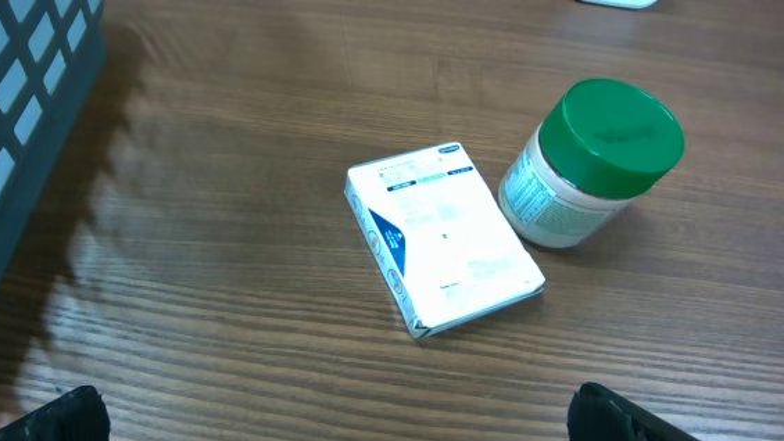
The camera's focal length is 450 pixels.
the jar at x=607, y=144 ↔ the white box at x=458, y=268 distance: 9.7 centimeters
